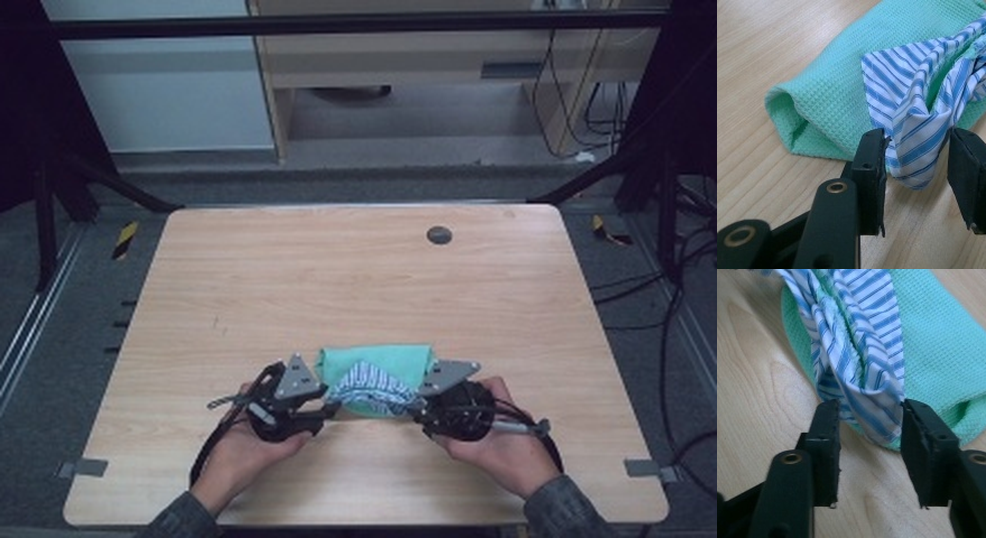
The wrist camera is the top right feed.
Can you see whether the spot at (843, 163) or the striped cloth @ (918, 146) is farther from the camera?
The spot at (843, 163) is further away.
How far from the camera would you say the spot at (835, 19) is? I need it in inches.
Maybe 8.6 inches.
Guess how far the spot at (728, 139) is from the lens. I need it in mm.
It's about 174 millimetres away.
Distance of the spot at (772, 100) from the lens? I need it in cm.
Looks like 15.6 centimetres.
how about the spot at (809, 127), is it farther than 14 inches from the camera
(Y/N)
N
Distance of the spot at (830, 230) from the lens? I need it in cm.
It's roughly 5.7 centimetres from the lens.
